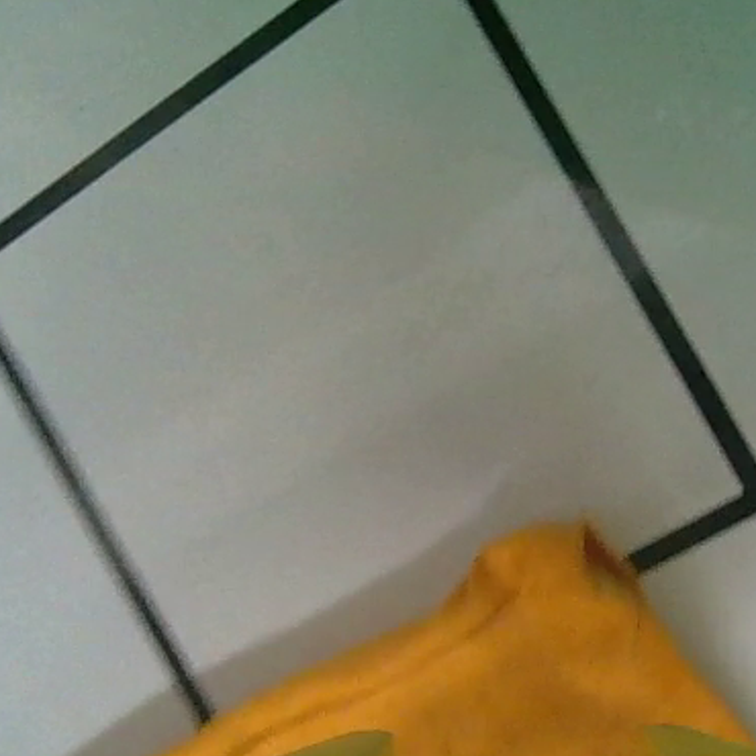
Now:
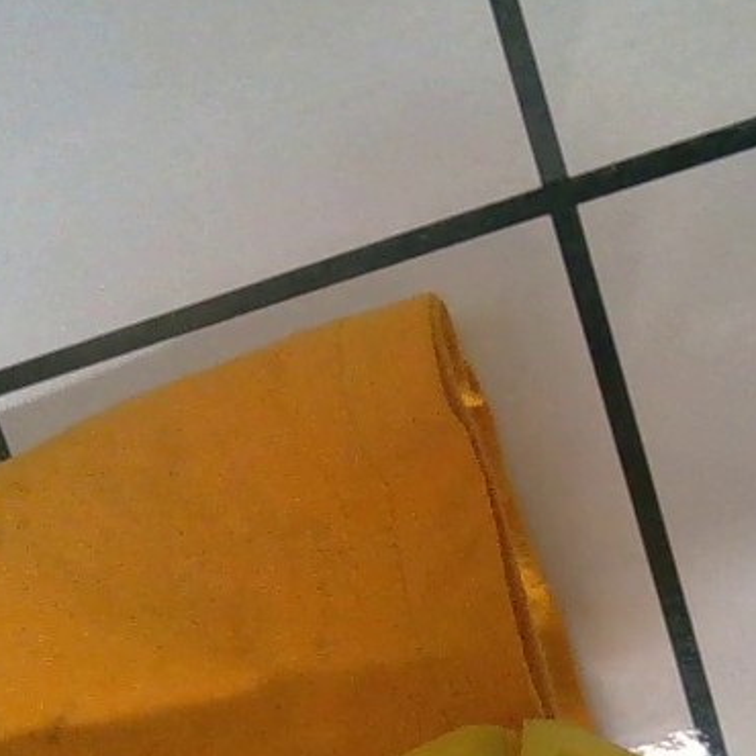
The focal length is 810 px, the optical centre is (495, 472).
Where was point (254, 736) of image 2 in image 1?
out of view
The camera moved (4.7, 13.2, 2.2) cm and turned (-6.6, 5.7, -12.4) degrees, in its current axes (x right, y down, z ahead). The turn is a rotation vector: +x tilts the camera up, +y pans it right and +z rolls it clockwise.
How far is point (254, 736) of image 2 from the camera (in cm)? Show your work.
Match in image 1: out of view, so can't triangulate
Depth ≈ 13.4 cm
